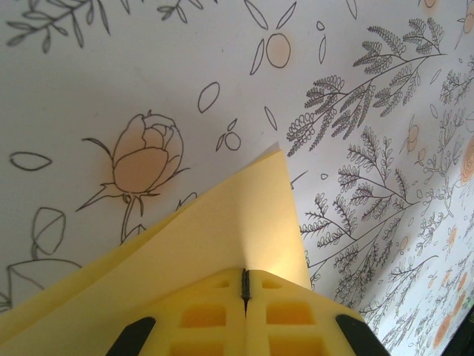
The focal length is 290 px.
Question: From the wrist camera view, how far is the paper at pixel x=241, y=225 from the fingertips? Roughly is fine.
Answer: Distance from the fingertips to the paper at pixel x=241, y=225: 2 cm.

